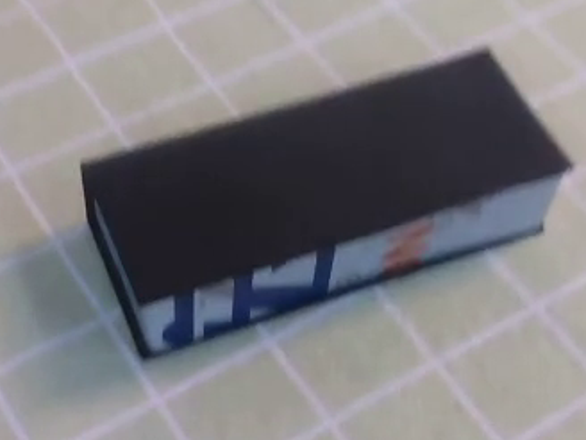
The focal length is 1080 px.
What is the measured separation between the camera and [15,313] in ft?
1.296

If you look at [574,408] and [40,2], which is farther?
[40,2]

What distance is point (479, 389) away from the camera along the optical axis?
0.393 m

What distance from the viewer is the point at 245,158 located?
0.400 m

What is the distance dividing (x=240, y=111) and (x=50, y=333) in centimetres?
13.0

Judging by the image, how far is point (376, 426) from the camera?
1.248 feet

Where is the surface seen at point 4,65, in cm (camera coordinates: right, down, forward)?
(-12.3, -6.6, 46.6)

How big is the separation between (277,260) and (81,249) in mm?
86

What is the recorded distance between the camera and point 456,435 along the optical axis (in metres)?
0.381

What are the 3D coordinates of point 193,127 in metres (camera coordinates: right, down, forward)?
(-0.041, -0.038, 0.455)

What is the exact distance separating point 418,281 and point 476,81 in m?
0.081

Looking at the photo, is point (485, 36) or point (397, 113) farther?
point (485, 36)

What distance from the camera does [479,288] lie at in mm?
419

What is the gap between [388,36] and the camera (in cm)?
49.4

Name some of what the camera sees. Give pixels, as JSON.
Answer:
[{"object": "flat rectangular black glasses case", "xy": [318, 186]}]

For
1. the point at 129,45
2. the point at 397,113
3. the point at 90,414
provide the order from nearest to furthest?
the point at 90,414 < the point at 397,113 < the point at 129,45

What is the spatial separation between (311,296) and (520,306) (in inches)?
3.15

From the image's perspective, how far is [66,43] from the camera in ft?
1.563
